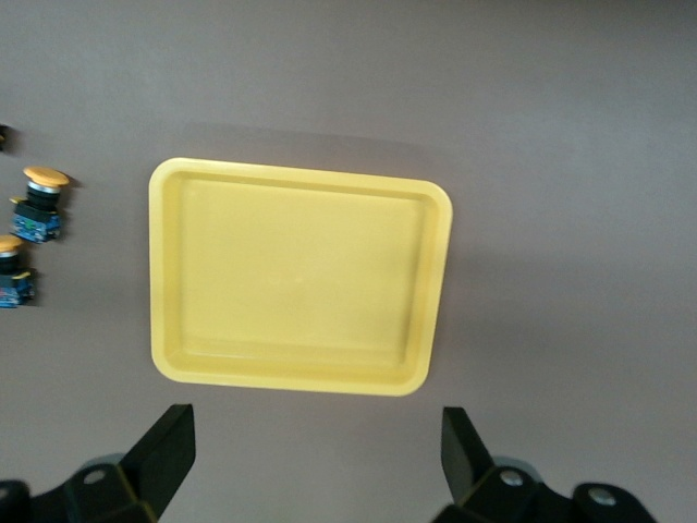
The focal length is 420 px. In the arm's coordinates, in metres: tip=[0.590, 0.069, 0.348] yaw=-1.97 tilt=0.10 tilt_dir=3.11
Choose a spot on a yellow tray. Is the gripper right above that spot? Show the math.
Yellow tray: at (164, 274)
Where the gripper would land: (329, 253)
Gap right in the picture: about -0.188 m
Gap up in the picture: about -0.017 m
Picture right, in the arm's axes = (cos(yaw), sin(yaw)) = (cos(-1.97), sin(-1.97)) = (-0.389, -0.921)
Picture up, in the arm's axes = (-sin(yaw), cos(yaw)) = (0.921, -0.389)
Move = gap right * picture right + gap up * picture up = -0.188 * (-0.389, -0.921) + (-0.017) * (0.921, -0.389) = (0.057, 0.180) m
Goal = tip + move = (0.590, 0.069) + (0.057, 0.180) = (0.647, 0.249) m
Distance to move = sqrt(0.057^2 + 0.180^2) = 0.189 m
Lined up (within 0.02 m)? 0.189 >= 0.02, so no
